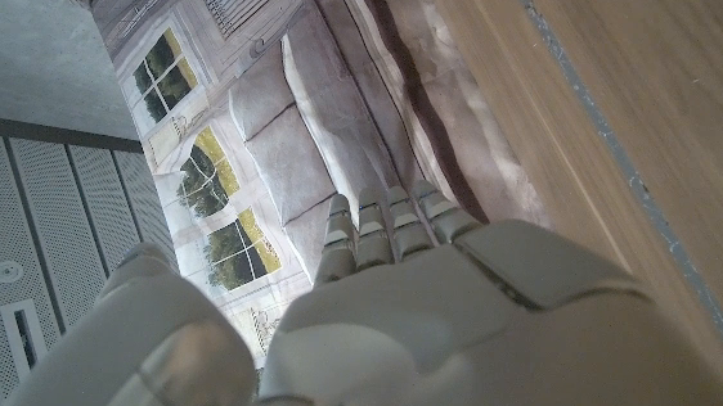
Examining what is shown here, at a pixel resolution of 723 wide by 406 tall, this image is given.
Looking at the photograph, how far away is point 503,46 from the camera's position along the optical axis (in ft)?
1.20

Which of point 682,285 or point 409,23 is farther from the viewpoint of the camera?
point 409,23

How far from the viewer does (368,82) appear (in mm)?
550

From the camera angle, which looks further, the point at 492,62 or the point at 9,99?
the point at 9,99

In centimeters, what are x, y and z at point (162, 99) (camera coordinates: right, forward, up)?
(-55.1, 75.8, 26.3)

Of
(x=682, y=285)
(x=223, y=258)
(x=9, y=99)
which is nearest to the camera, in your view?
(x=682, y=285)

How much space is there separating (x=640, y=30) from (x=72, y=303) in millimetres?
1674

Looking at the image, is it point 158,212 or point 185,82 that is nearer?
point 185,82

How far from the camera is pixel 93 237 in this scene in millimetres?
1225

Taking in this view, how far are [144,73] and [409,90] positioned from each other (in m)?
0.75

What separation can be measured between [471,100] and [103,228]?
63.65 inches

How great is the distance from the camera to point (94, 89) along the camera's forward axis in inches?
47.33

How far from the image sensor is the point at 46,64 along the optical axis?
102.2cm

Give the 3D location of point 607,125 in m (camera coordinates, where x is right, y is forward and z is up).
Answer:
(0.203, 0.252, 0.060)

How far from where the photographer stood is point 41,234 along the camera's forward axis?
107.9 centimetres

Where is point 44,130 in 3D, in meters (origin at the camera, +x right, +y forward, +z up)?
(-1.450, 1.218, 0.305)

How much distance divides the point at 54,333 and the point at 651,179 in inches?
64.87

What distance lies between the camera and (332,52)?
0.55 meters

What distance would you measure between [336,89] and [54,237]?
1383 mm

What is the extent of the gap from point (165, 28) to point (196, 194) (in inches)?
16.87

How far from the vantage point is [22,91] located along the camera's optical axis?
41.87 inches

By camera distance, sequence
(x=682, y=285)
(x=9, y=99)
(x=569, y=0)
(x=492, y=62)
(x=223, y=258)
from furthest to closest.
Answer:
1. (x=9, y=99)
2. (x=223, y=258)
3. (x=492, y=62)
4. (x=682, y=285)
5. (x=569, y=0)

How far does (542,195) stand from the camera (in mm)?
487
